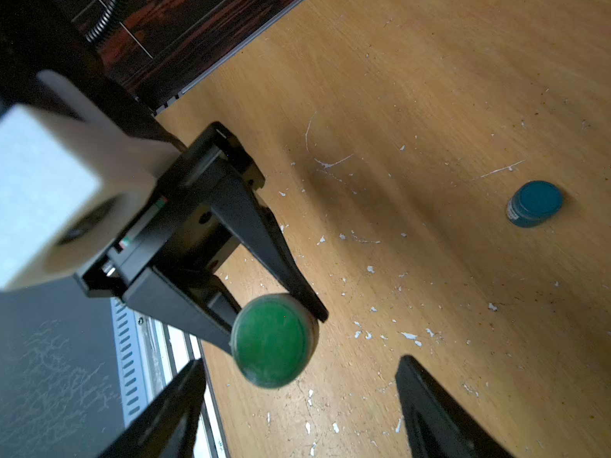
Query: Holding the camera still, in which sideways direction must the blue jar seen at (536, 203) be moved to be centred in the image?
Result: Left
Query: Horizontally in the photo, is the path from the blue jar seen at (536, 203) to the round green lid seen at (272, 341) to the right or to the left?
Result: Left
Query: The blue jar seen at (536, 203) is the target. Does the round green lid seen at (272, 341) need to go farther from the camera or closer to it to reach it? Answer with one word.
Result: Farther
